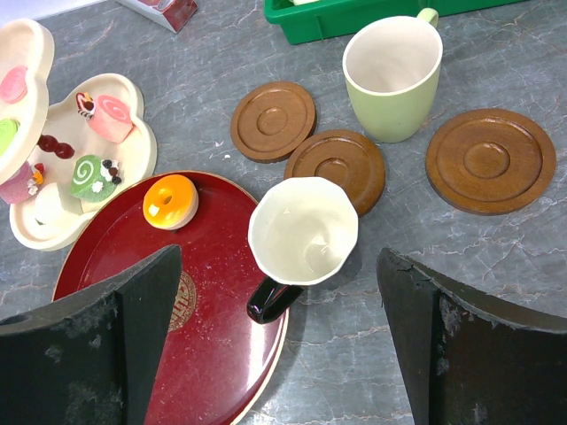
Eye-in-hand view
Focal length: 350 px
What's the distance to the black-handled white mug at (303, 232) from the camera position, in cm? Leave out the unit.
26.6
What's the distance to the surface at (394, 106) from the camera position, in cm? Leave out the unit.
29.7
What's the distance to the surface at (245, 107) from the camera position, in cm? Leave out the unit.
44.2
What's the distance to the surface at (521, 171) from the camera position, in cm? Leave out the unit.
31.9
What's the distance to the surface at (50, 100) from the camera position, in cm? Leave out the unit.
59.8
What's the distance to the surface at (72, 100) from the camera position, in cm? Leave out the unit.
55.0
